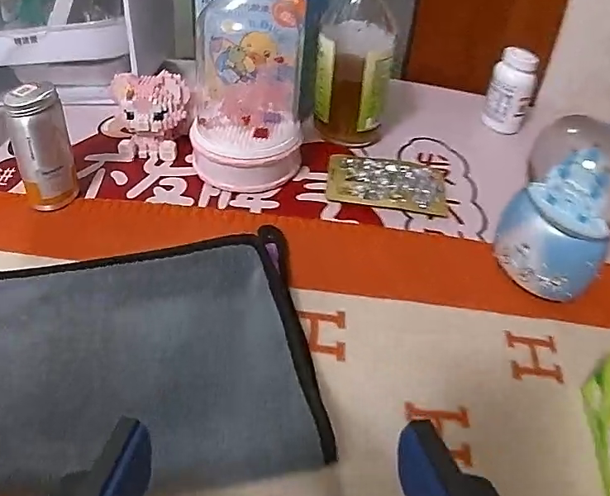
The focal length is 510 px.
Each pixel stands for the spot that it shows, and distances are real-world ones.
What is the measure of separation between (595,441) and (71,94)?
0.66m

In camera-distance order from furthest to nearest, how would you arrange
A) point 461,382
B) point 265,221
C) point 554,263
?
1. point 265,221
2. point 554,263
3. point 461,382

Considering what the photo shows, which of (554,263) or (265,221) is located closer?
(554,263)

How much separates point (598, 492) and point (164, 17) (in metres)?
0.64

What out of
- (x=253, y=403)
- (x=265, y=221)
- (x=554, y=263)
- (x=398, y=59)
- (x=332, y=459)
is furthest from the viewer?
(x=398, y=59)

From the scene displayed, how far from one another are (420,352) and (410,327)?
22mm

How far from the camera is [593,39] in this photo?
1.879ft

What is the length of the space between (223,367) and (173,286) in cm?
8.1

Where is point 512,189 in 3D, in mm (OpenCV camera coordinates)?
(223, -66, 510)

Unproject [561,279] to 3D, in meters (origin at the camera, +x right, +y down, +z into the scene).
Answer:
(0.210, 0.021, 0.376)

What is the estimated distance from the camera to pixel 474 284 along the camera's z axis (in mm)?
410

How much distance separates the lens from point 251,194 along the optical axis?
466 mm

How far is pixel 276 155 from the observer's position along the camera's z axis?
446 millimetres

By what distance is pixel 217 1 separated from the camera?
15.95 inches

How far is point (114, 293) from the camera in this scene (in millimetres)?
359

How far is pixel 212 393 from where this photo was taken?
0.30 m

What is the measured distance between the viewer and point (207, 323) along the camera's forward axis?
1.130 feet

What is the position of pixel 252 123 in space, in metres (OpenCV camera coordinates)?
(-0.046, -0.113, 0.449)

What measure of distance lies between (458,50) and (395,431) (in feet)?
1.73

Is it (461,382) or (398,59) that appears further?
(398,59)

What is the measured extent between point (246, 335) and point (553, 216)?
25.2 cm

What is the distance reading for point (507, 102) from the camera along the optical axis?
55.4 cm

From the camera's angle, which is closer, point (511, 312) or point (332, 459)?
point (332, 459)
